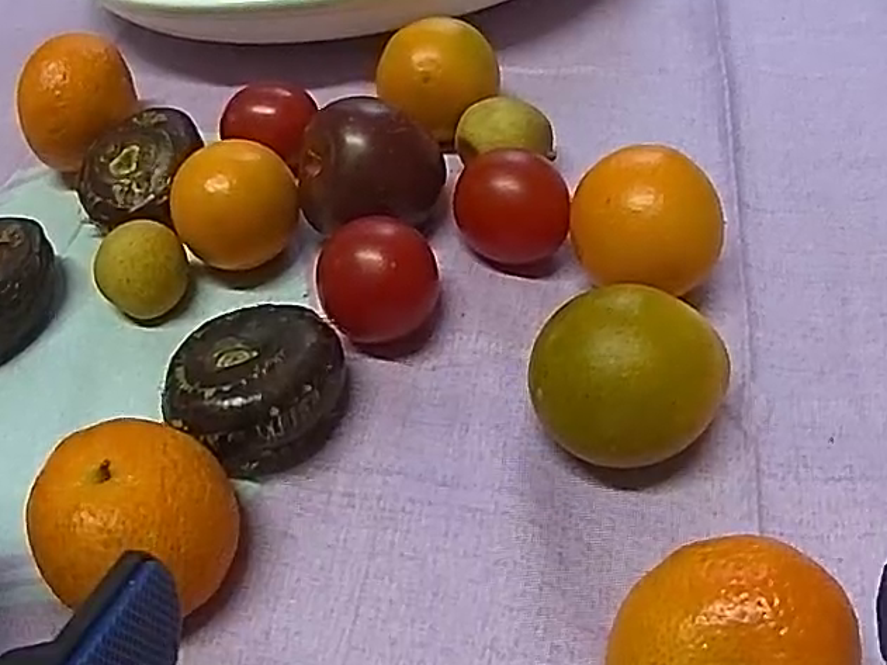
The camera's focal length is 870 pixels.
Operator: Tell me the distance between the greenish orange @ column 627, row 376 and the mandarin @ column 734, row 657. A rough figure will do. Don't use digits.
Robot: six centimetres
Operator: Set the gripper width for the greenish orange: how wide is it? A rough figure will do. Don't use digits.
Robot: four centimetres
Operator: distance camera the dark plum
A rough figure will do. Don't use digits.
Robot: twenty-one centimetres
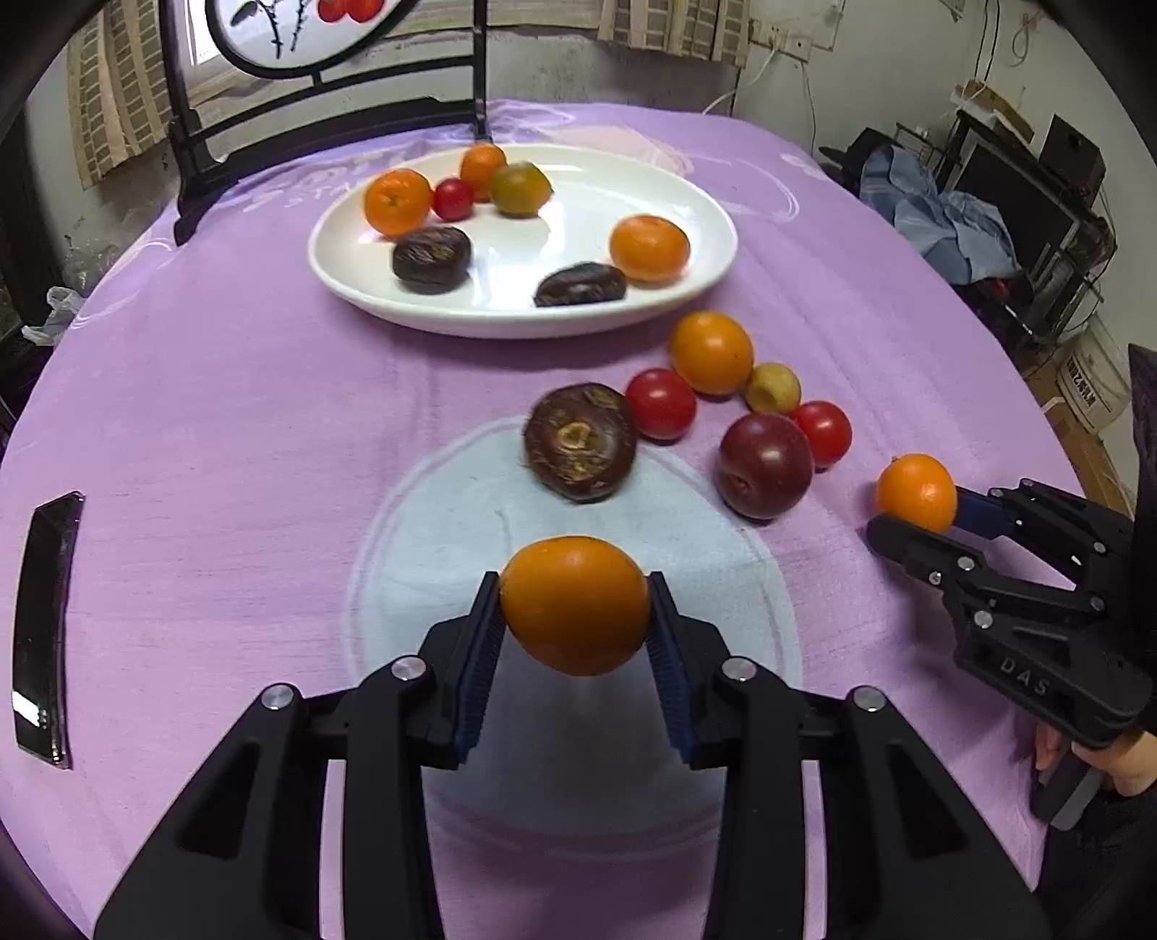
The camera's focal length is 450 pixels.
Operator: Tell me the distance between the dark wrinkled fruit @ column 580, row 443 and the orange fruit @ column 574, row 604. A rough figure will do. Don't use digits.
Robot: seven centimetres
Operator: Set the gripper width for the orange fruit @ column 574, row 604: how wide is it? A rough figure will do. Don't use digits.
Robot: four centimetres
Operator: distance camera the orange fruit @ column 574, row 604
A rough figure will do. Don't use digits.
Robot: ten centimetres
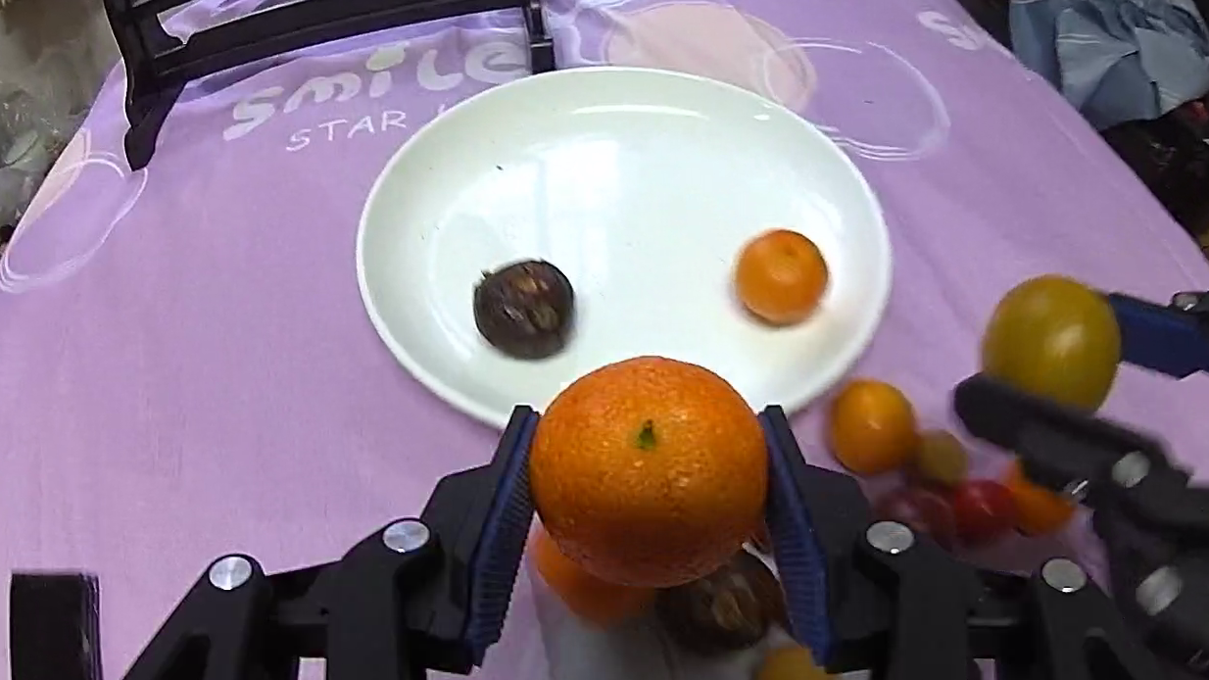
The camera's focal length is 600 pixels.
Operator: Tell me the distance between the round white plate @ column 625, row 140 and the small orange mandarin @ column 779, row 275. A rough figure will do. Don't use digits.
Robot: fifteen centimetres
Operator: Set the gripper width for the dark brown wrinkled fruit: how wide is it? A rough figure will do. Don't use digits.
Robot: four centimetres
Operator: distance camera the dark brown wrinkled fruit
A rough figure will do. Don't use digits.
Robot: twenty-four centimetres
